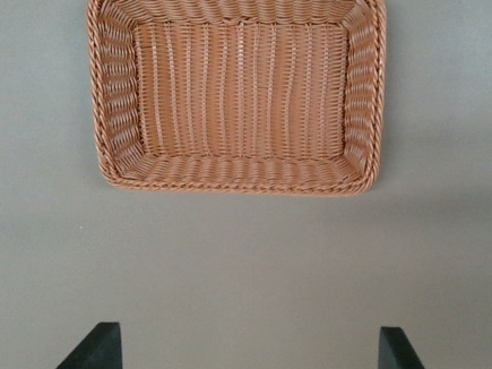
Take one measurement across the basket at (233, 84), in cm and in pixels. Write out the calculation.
True span ≈ 34.2 cm
Edges: (93, 85), (382, 89)
Span in the image = √((382 − 93)² + (89 − 85)²) = 289 px
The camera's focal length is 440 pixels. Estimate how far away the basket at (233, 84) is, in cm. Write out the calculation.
Distance = focal length × true span / span in the image = 440 × 34.2 / 289 = 52.1 cm
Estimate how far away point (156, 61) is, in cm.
56.6
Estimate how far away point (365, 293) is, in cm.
62.7
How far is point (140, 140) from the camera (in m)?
0.589
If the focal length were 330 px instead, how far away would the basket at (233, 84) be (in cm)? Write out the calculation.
Distance = focal length × true span / span in the image = 330 × 34.2 / 289 = 39.1 cm
